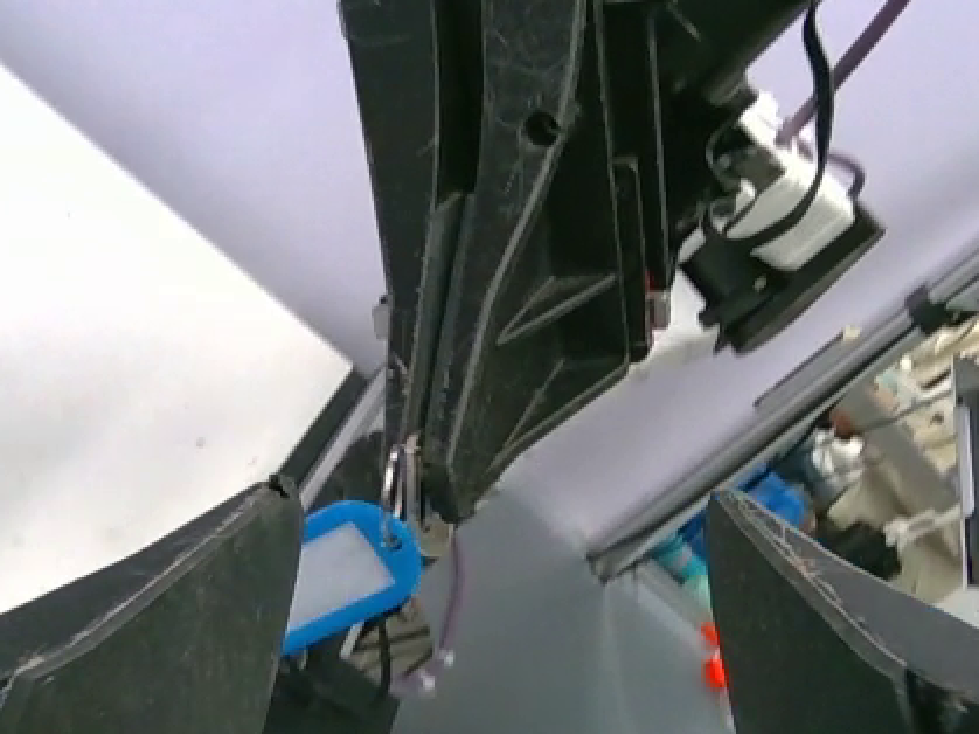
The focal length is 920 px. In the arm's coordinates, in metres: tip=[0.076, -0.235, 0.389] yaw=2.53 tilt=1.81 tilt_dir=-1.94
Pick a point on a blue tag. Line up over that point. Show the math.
Blue tag: pixel (358, 562)
Spot straight below the gripper: (352, 627)
Gap right in the image ~ -0.007 m
Gap up in the image ~ 0.003 m
Image right, in the arm's axes = (cos(yaw), sin(yaw)) = (cos(2.53), sin(2.53)) = (-0.819, 0.574)
Image up, in the arm's axes = (-sin(yaw), cos(yaw)) = (-0.574, -0.819)
Move = gap right * image right + gap up * image up = -0.007 * (-0.819, 0.574) + 0.003 * (-0.574, -0.819) = (0.004, -0.006) m
Target = tip + move = (0.076, -0.235) + (0.004, -0.006) = (0.080, -0.241) m
Length of the move = sqrt(0.004**2 + (-0.006)**2) = 0.007 m
Lined up already (within 0.02 m)? 0.007 < 0.02, so yes
